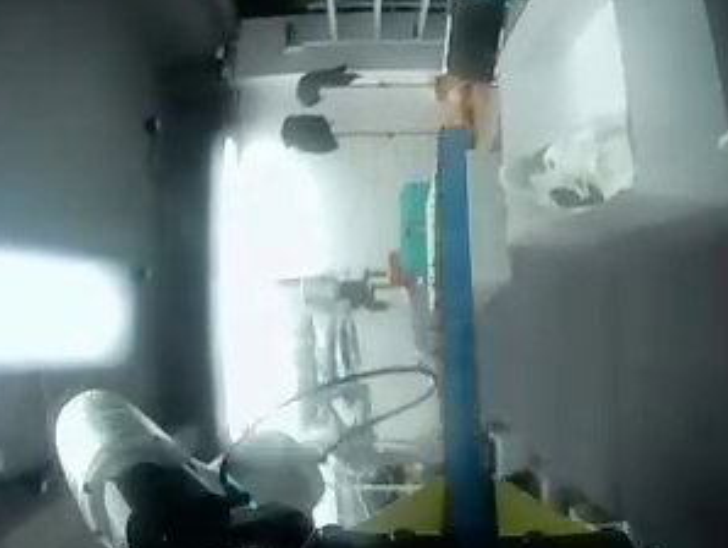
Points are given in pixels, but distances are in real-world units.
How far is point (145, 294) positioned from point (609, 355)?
469.0 centimetres

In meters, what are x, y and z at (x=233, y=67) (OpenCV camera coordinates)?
(-1.446, -2.124, 5.005)

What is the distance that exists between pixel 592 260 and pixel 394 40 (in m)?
4.794

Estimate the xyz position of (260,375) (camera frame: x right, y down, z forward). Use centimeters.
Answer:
(-99.4, 92.6, 472.4)

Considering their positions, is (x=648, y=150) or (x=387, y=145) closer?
(x=648, y=150)

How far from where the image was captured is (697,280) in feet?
1.271

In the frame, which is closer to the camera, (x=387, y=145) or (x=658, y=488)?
(x=658, y=488)

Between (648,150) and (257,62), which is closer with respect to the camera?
(648,150)

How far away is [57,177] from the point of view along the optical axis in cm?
316.9

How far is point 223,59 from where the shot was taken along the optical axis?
4.920m

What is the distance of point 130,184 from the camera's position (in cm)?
426.8

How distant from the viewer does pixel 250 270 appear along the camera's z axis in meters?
4.793

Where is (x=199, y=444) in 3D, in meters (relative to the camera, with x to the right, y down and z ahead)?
(-1.688, 1.620, 4.744)

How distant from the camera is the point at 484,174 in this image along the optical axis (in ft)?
3.642

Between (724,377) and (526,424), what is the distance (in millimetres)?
664

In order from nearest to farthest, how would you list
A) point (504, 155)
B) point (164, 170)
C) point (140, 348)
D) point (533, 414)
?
point (504, 155) → point (533, 414) → point (140, 348) → point (164, 170)

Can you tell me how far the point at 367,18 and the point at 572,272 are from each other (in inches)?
191.67

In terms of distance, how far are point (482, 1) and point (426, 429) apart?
3.183 meters

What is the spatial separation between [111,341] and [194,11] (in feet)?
10.099

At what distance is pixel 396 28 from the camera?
15.694 ft

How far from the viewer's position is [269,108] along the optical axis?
16.216 ft

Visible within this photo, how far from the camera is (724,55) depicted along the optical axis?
31.8 cm

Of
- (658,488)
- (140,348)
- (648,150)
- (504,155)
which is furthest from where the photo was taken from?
(140,348)
